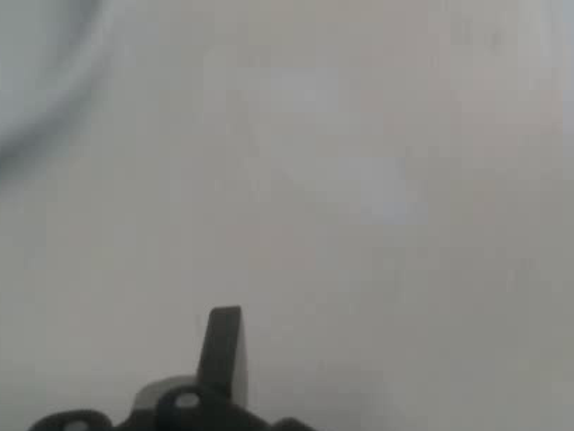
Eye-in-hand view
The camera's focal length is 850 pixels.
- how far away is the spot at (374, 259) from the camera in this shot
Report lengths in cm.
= 35
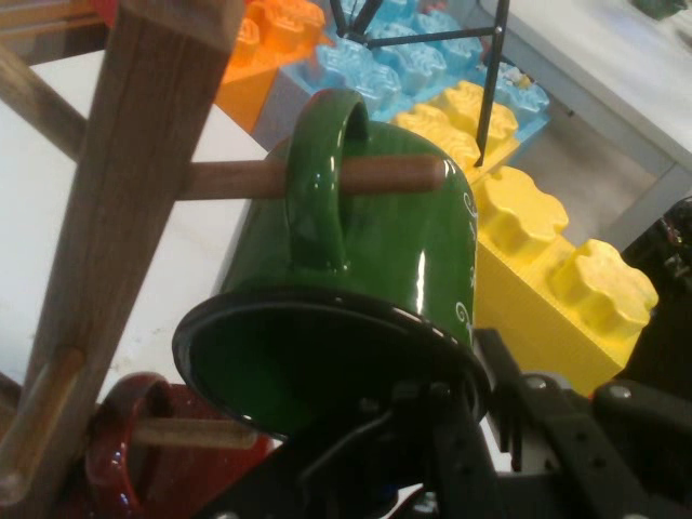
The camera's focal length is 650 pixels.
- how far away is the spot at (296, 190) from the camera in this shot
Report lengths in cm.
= 14
